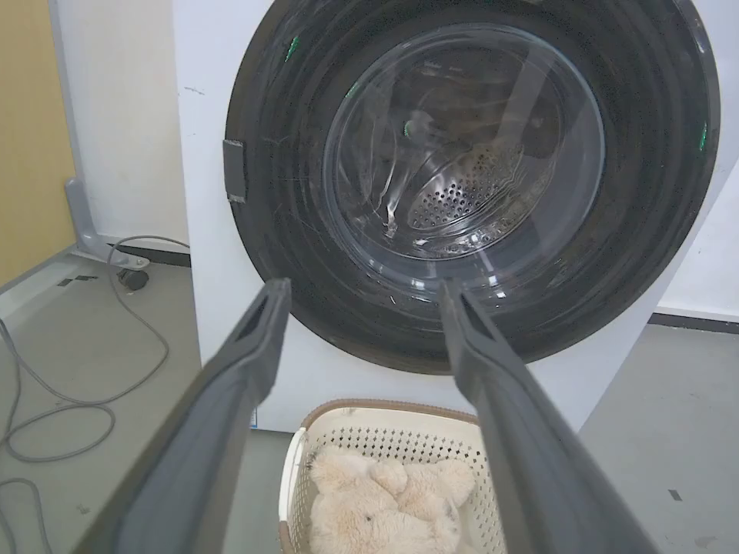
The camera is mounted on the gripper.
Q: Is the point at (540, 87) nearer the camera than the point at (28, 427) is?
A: yes
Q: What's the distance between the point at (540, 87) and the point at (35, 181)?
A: about 103.6 cm
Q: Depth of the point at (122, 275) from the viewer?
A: about 99.5 cm
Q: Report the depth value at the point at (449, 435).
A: about 57.6 cm
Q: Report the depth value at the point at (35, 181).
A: about 82.7 cm
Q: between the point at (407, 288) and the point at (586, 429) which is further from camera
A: the point at (586, 429)
